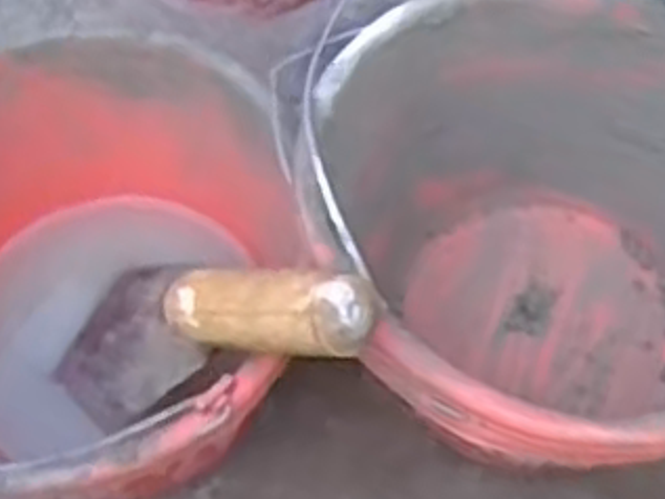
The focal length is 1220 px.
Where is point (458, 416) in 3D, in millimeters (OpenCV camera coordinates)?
(51, 68, 498)

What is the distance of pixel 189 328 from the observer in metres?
0.53

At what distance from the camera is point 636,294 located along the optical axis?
68.9 centimetres

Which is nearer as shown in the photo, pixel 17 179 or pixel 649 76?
pixel 649 76

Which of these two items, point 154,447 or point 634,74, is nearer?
point 154,447

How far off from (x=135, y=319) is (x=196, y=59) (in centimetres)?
14.5

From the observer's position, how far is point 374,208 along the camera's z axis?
25.71 inches

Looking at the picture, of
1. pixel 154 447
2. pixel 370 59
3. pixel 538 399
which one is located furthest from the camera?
pixel 538 399

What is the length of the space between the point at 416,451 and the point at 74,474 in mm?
237

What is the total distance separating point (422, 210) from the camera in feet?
2.25

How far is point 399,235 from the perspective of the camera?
0.69 metres

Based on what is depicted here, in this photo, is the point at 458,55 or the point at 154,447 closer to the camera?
the point at 154,447

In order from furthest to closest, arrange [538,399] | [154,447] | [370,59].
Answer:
[538,399] → [370,59] → [154,447]

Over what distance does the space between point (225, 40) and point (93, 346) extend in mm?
265

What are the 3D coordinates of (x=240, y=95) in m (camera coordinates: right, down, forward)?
(-0.047, -0.079, 0.624)

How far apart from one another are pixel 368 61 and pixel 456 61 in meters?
0.07

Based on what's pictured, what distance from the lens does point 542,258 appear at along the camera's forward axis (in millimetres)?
705

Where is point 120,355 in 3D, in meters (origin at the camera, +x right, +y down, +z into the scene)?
(-0.112, 0.056, 0.661)

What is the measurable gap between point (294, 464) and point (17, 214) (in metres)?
0.22

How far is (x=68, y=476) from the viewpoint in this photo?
512 millimetres

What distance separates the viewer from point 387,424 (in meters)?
0.71

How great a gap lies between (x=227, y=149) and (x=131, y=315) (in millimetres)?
105

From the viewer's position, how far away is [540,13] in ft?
2.01
